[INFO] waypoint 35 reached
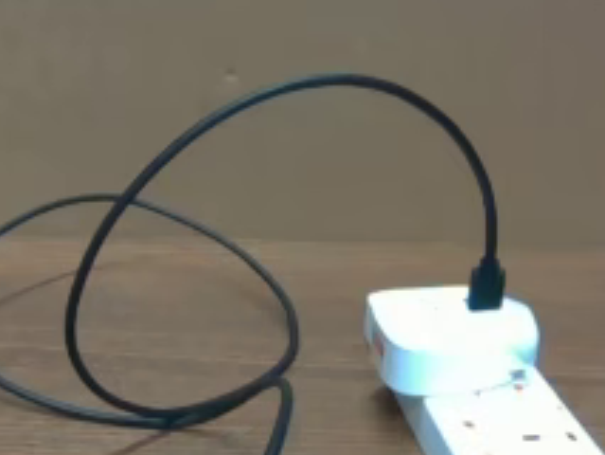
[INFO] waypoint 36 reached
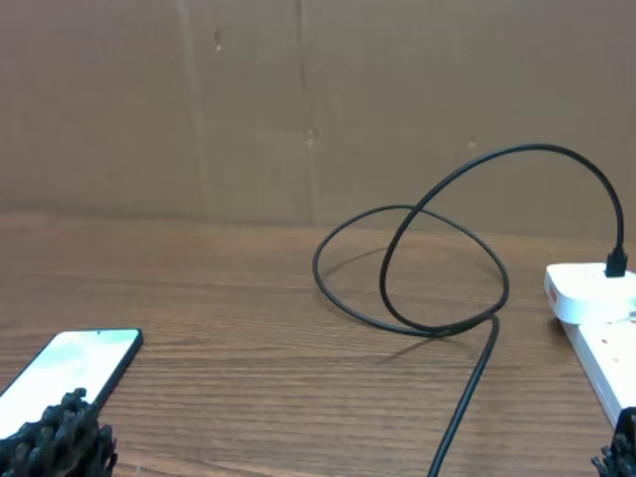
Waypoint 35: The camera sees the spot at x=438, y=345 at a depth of 42cm.
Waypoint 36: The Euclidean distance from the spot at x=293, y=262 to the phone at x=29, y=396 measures 27cm.
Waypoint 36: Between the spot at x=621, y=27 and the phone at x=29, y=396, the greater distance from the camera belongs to the spot at x=621, y=27.
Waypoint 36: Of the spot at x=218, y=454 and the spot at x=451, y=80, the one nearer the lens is the spot at x=218, y=454.
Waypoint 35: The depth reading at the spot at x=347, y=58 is 59cm.
